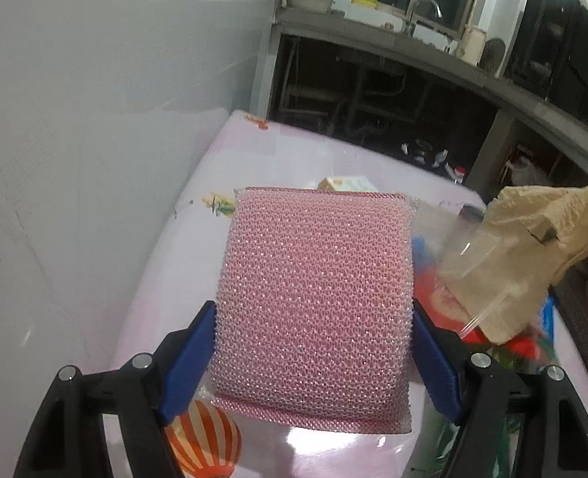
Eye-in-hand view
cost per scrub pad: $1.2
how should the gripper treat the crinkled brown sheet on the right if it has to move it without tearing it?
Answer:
pinch it lightly, pull slowly
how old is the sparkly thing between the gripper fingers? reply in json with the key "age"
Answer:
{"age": "can't tell from the photo"}
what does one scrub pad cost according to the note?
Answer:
one scrub pad costs $1.2.
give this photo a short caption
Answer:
gripper holding a sparkly pink pad over a cluttered table
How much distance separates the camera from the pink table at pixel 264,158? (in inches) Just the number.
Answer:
18.2
